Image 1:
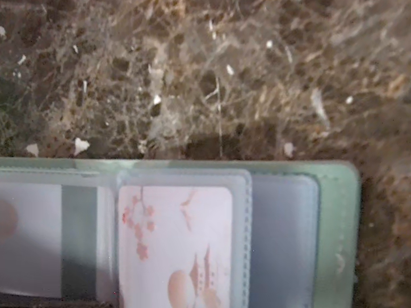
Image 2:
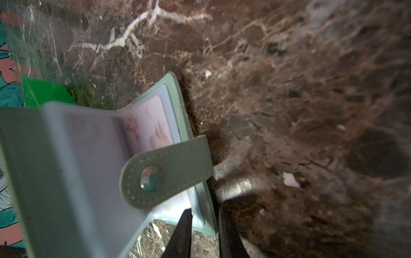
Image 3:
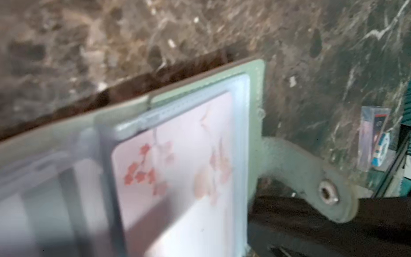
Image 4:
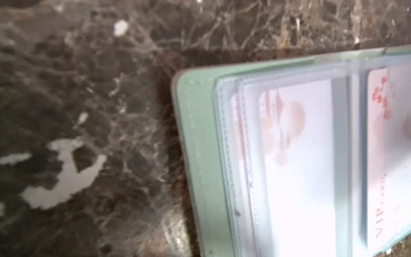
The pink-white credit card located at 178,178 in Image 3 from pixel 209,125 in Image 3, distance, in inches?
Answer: 0.8 in
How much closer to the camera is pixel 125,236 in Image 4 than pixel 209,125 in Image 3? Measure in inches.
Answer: 0.8 in
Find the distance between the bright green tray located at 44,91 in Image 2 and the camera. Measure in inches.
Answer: 7.7 in
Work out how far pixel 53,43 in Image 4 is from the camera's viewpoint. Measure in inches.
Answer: 3.2 in
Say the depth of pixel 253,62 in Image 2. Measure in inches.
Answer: 2.8 in
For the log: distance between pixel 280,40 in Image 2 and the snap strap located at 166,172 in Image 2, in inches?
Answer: 3.0 in
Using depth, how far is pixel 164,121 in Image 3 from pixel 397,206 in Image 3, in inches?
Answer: 4.6 in
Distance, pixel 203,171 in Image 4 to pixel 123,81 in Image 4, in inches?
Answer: 1.3 in
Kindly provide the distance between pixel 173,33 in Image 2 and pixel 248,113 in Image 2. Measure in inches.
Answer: 2.7 in
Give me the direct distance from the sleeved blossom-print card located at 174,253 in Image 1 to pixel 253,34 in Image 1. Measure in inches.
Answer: 2.6 in
